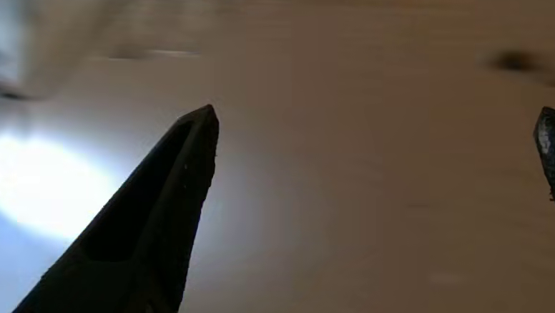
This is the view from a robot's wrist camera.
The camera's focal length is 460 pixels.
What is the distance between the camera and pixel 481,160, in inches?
14.5
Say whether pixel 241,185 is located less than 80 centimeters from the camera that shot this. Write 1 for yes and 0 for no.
1
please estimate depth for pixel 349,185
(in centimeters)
45.1
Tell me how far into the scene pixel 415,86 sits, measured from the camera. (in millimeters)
421
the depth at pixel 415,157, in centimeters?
40.9
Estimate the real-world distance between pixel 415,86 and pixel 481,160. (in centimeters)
9.6
